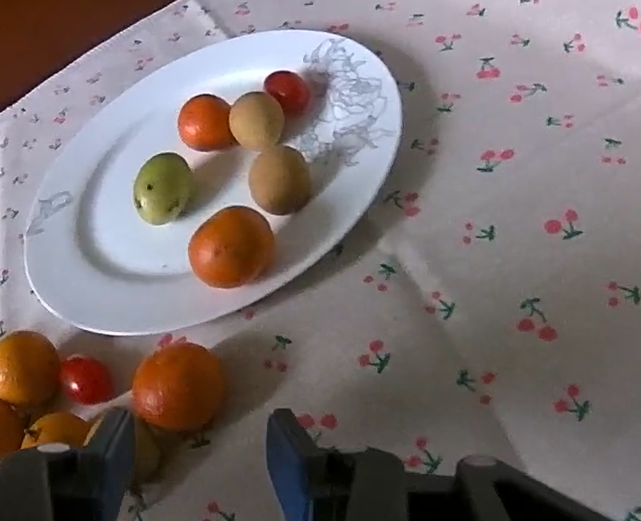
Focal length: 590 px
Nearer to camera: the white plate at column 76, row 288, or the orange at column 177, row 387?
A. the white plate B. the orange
B.

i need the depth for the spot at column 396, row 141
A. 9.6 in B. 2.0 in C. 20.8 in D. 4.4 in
A.

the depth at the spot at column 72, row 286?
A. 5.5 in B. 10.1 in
B.

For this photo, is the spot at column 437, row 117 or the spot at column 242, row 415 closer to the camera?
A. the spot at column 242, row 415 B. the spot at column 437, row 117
A.

